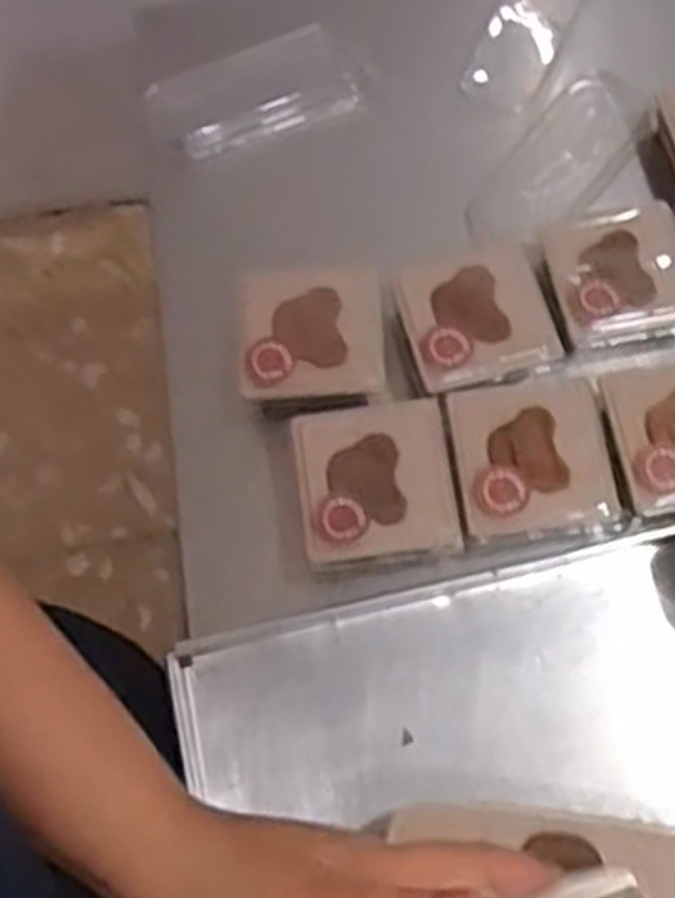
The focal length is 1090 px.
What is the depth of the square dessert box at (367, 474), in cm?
62.0
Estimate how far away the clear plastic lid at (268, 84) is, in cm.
76.5
